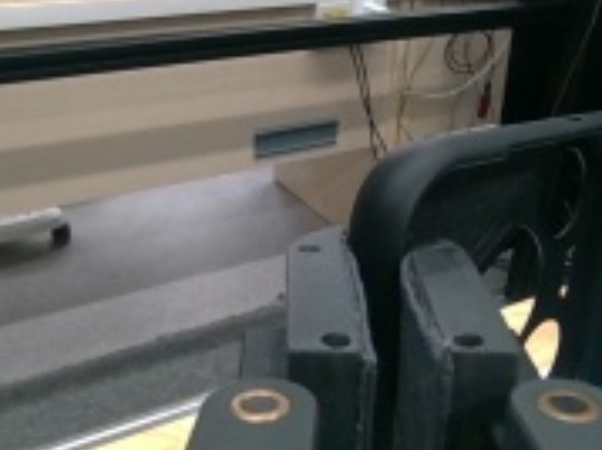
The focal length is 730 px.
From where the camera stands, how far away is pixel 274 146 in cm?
163.6

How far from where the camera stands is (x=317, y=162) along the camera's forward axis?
2.062 m

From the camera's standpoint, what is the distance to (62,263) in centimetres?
184.6

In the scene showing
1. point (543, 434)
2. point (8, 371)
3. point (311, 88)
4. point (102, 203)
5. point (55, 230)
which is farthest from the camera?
point (102, 203)

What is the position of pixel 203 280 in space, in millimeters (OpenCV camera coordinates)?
(-242, 139, 1810)

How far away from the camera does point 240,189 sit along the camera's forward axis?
7.384ft

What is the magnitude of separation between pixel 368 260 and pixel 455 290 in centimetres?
1.7

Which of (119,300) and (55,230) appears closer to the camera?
(119,300)

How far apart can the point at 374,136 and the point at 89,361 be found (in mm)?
828

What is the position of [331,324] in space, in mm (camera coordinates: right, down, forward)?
(3, 11, 84)

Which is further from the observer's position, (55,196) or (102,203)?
(102,203)

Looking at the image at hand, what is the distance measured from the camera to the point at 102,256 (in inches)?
74.23

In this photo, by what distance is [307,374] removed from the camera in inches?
3.10

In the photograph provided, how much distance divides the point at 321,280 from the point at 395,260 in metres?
0.013

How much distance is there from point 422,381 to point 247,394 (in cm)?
2.3

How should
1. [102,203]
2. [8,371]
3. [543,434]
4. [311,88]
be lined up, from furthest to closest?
[102,203]
[311,88]
[8,371]
[543,434]

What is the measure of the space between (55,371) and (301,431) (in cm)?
153.6

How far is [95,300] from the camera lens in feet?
5.632

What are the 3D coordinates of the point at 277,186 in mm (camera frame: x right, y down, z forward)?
(-74, -120, 2292)

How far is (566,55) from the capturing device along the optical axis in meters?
1.474

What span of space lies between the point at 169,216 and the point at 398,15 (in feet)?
3.480

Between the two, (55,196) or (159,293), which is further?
(159,293)

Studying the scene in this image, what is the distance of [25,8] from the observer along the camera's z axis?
3.922ft
